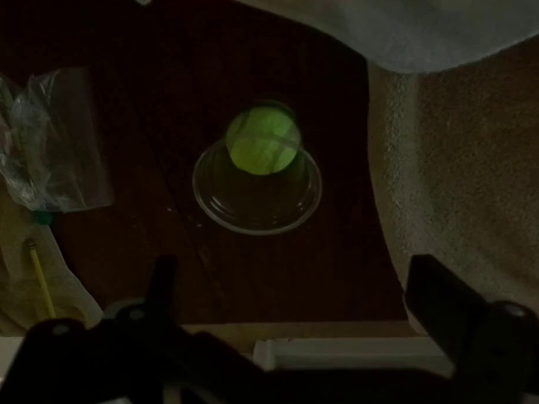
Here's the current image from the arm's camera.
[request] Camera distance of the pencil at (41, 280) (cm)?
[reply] Around 59.9 cm.
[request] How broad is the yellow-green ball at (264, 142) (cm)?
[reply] About 5.9 cm.
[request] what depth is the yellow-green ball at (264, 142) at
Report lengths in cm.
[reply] That's 33.7 cm.
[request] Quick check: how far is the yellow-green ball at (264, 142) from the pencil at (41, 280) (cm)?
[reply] The distance is about 41.2 cm.
